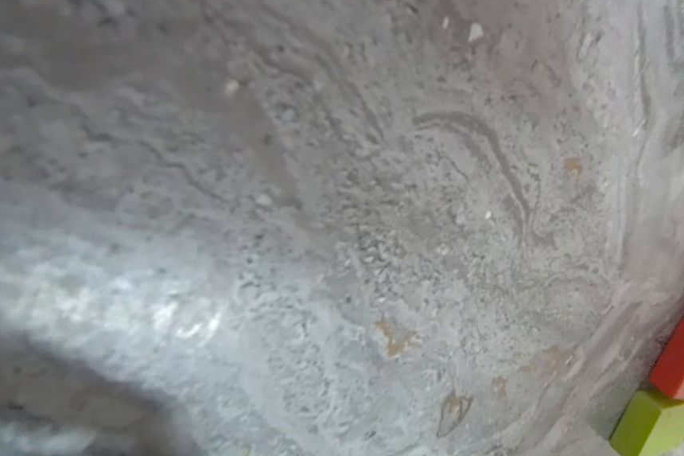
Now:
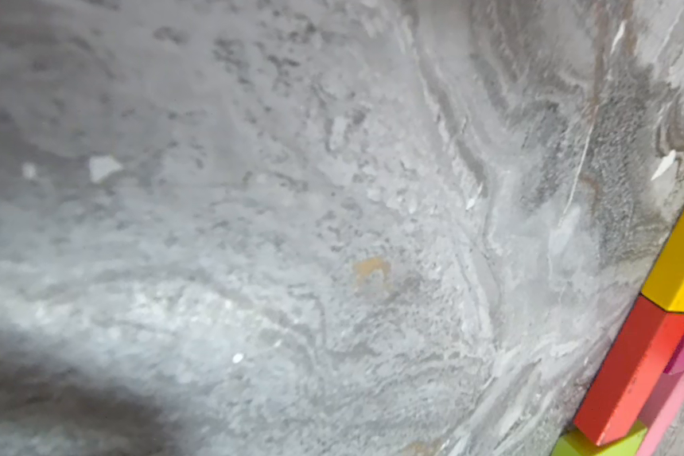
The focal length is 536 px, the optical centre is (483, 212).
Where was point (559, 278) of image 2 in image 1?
[669, 225]
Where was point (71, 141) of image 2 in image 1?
[469, 7]
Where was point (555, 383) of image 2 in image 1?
[645, 331]
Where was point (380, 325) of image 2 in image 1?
[564, 221]
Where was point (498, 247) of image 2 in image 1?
[642, 178]
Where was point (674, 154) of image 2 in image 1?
out of view
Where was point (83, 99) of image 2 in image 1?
out of view
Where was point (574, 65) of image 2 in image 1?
out of view
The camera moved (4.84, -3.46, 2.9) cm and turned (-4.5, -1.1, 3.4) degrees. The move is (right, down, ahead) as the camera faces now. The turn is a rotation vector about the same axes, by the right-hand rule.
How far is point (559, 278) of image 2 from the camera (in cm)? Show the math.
Same point in image 1: (669, 225)
Lens distortion: small
Corrected for the turn = (669, 225) rotated by (4.5, 1.1, -3.4) degrees = (680, 171)
Parallax in x = 680 - 559 = 121 px
Pixels from centre = 680 - 483 = 197 px
Depth = (focal length × move right - pixels from centre × move ahead) / parallax = (536 × 4.84 - 197 × 2.9) / 121 = (2594.24 - 571.3) / 121 = 2022.94 / 121 = 16.7 cm
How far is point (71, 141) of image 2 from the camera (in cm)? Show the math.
Same point in image 1: (469, 7)
Lens distortion: small, but non-square pixels can throw off triangulation
Estimated depth ≈ 6.7 cm
